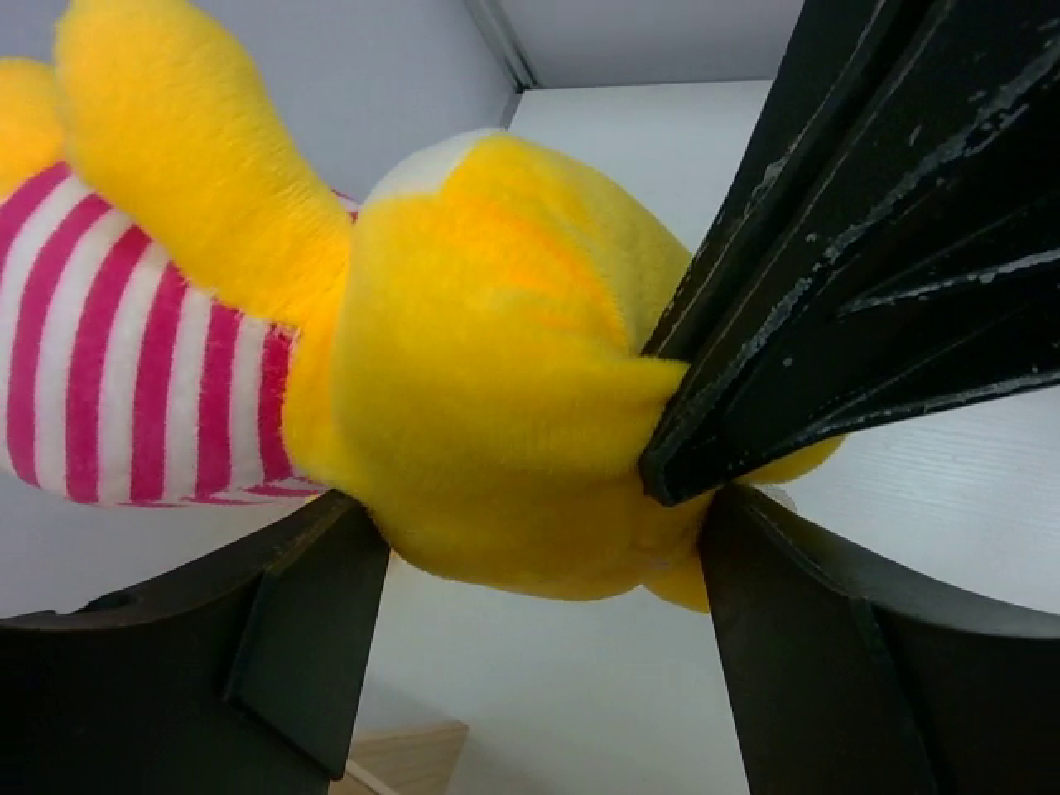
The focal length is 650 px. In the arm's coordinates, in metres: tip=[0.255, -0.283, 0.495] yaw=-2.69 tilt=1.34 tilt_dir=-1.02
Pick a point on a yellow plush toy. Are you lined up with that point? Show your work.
Yellow plush toy: pixel (428, 356)
Going straight down, the gripper lands at: (542, 481)
Offset right in the picture ≈ 0.011 m (measured parallel to the ground, though from here the point appears left of the landing spot)
Offset up in the picture ≈ -0.002 m
Picture right, in the arm's axes = (cos(yaw), sin(yaw)) = (cos(-2.69), sin(-2.69)) = (-0.900, -0.436)
Picture up, in the arm's axes = (-sin(yaw), cos(yaw)) = (0.436, -0.900)
Move = offset right × picture right + offset up × picture up = 0.011 × (-0.900, -0.436) + (-0.002) × (0.436, -0.900) = (-0.011, -0.003) m
New position = tip + move = (0.255, -0.283) + (-0.011, -0.003) = (0.244, -0.286) m
Distance to move = √((-0.011)² + (-0.003)²) = 0.011 m
Lined up (within 0.02 m)? 0.011 < 0.02, so yes
